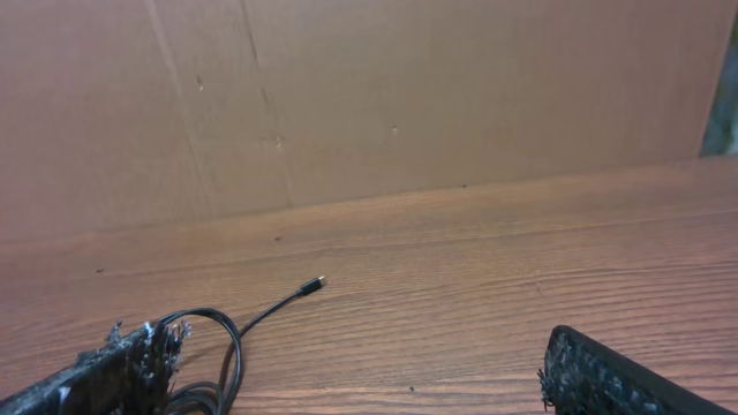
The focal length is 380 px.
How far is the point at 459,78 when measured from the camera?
550 mm

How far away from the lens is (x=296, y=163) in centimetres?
62.0

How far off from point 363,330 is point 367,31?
0.406m

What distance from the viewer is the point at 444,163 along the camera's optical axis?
23.81 inches

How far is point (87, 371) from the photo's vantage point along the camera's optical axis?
0.219 ft

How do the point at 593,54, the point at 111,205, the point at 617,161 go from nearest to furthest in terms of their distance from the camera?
the point at 593,54 → the point at 617,161 → the point at 111,205

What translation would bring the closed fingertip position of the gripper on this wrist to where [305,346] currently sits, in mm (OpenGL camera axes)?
(-57, -97, -255)

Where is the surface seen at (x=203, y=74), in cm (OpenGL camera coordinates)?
(-24.8, 20.1, -57.0)

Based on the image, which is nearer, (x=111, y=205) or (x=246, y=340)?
(x=246, y=340)

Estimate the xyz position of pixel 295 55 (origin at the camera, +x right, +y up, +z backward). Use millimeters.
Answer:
(-103, 221, -551)

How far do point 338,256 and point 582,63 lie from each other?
0.440m

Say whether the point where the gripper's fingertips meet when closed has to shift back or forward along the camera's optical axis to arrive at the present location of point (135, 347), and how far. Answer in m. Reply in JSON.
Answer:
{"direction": "back", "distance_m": 0.018}

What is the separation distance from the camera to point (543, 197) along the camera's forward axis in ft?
1.745

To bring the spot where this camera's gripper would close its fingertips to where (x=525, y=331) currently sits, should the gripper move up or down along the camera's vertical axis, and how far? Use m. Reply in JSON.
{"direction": "down", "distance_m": 0.074}

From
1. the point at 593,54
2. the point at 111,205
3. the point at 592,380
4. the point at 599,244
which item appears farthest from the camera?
the point at 111,205

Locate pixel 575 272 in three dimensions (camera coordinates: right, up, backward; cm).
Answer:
(21.4, -6.9, -37.9)

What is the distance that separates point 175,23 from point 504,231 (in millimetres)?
546

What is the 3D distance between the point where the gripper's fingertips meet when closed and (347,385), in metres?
0.236

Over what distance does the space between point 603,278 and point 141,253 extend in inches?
24.68

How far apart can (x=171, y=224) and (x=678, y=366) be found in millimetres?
704

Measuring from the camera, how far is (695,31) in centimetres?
50.5

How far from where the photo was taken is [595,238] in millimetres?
426

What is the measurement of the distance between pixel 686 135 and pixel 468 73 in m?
0.350

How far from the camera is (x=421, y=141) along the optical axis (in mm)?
593

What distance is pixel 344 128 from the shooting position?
0.592 meters

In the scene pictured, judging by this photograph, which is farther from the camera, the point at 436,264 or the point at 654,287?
the point at 436,264

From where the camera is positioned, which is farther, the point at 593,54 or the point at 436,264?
the point at 593,54
